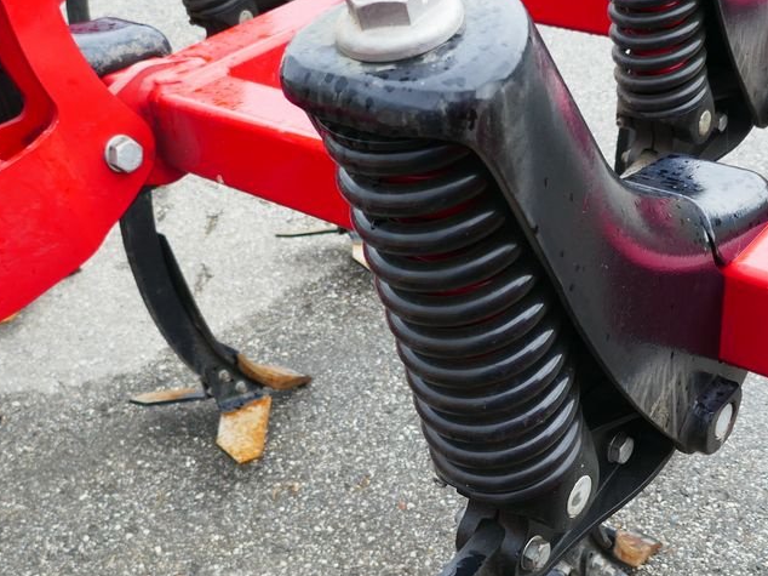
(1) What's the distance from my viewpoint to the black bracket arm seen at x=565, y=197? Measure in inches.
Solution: 43.8 inches
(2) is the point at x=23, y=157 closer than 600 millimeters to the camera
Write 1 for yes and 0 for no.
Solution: 0
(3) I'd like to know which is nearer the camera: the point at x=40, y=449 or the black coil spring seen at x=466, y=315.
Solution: the black coil spring seen at x=466, y=315
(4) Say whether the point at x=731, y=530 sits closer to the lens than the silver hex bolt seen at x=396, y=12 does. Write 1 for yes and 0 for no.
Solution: 0
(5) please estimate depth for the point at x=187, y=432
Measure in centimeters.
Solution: 251.9 centimeters
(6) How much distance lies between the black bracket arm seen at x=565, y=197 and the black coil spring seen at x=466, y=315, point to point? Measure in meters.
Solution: 0.121 meters
